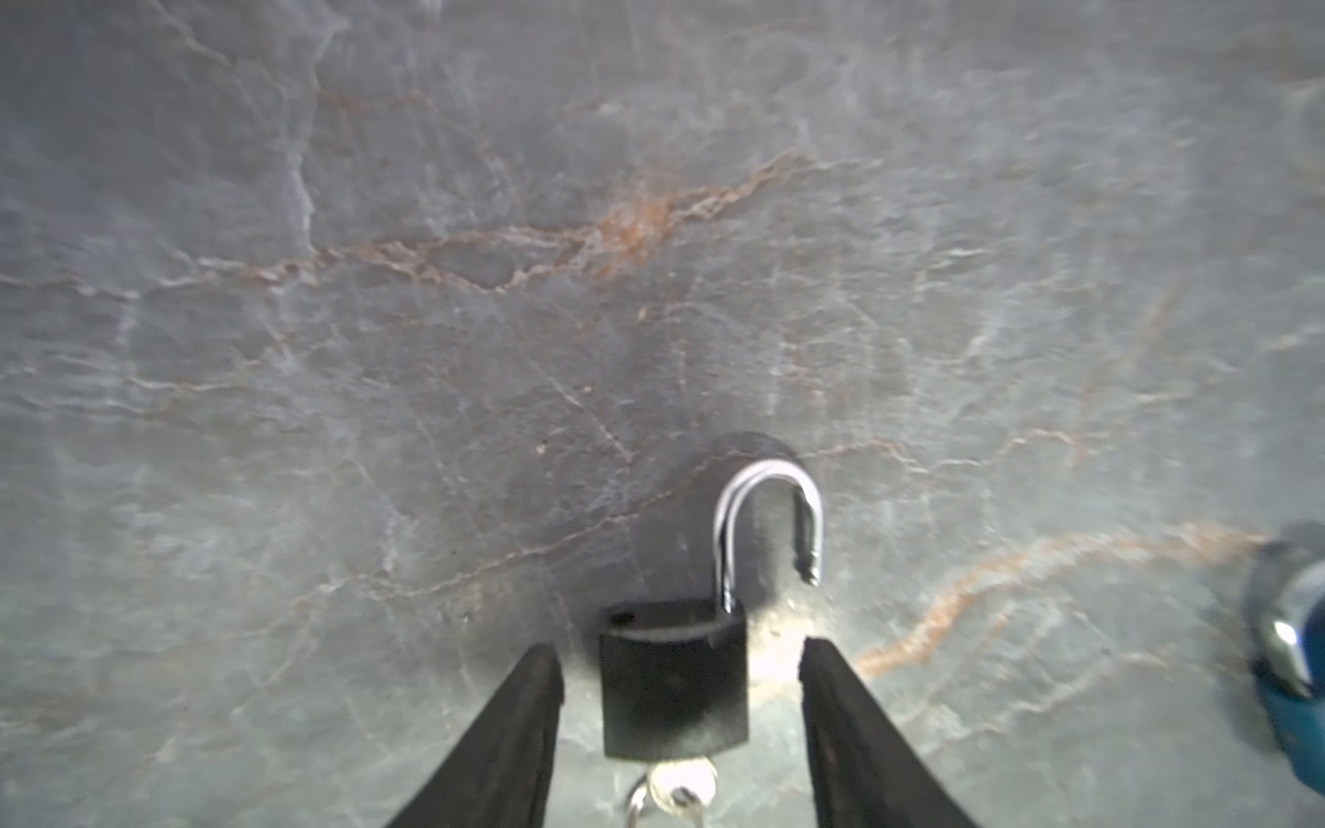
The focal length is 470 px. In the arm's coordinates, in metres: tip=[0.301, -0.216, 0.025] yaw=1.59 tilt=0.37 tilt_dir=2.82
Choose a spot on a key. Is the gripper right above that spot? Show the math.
Key: pixel (682, 789)
Spot straight below the gripper: (665, 669)
Gap right in the picture ≈ 0.004 m
Gap up in the picture ≈ -0.036 m
Picture right, in the arm's axes = (cos(yaw), sin(yaw)) = (cos(1.59), sin(1.59)) = (-0.019, 1.000)
Picture up, in the arm's axes = (-sin(yaw), cos(yaw)) = (-1.000, -0.019)
Move = gap right × picture right + gap up × picture up = 0.004 × (-0.019, 1.000) + (-0.036) × (-1.000, -0.019) = (0.036, 0.005) m
Goal = tip + move = (0.301, -0.216) + (0.036, 0.005) = (0.337, -0.211) m
Length of the move = √(0.036² + 0.005²) = 0.036 m
Lined up (within 0.02 m)? 0.036 ≥ 0.02, so no
